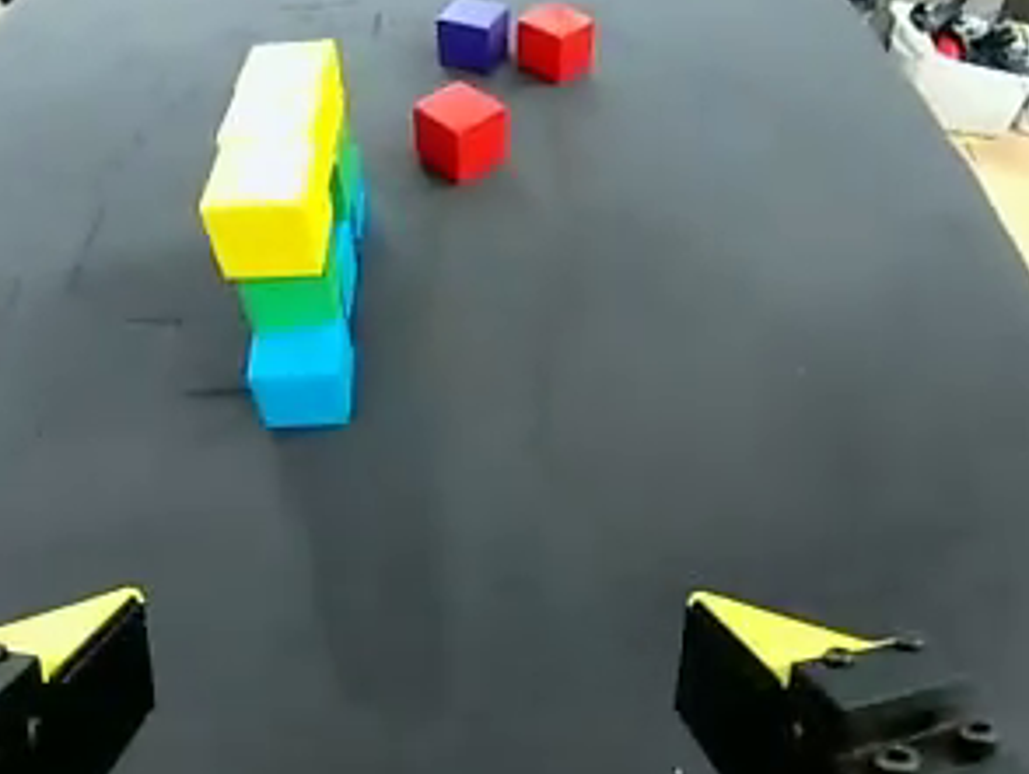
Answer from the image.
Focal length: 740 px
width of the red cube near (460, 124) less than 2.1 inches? yes
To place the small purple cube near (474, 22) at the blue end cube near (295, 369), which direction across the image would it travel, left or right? left
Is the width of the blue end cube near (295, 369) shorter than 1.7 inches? yes
